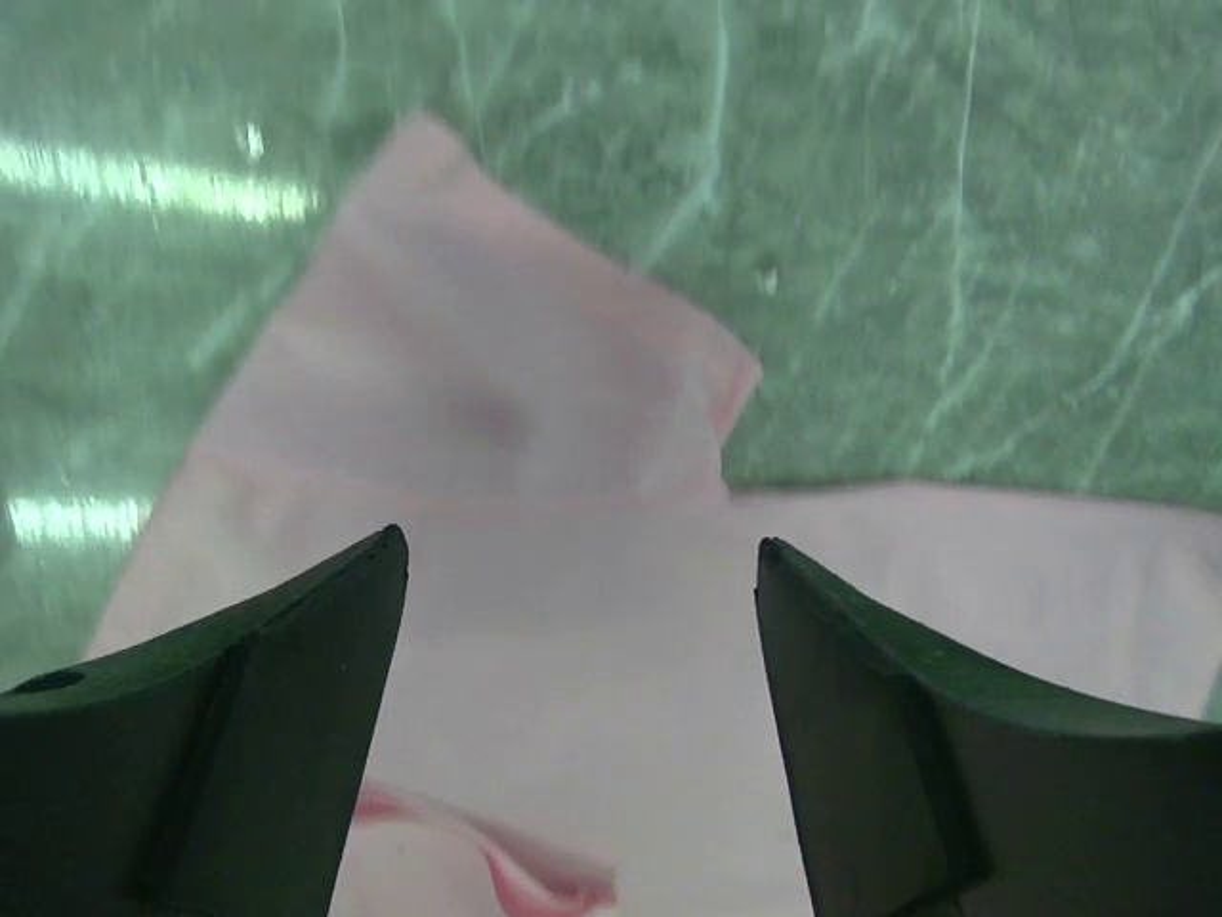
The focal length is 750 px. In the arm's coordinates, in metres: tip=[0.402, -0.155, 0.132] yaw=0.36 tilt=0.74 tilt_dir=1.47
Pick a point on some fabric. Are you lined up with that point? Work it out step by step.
Fabric: pixel (464, 381)
Spot straight below the gripper: (465, 439)
Error right in the picture ≈ 0.001 m
Error up in the picture ≈ 0.020 m
Picture right, in the arm's axes = (cos(yaw), sin(yaw)) = (cos(0.36), sin(0.36)) = (0.936, 0.352)
Picture up, in the arm's axes = (-sin(yaw), cos(yaw)) = (-0.352, 0.936)
Move = error right × picture right + error up × picture up = 0.001 × (0.936, 0.352) + 0.020 × (-0.352, 0.936) = (-0.006, 0.019) m
Goal = tip + move = (0.402, -0.155) + (-0.006, 0.019) = (0.396, -0.136) m
Length of the move = √((-0.006)² + 0.019²) = 0.01992 m
Lined up (within 0.02 m)? 0.01992 < 0.02, so yes
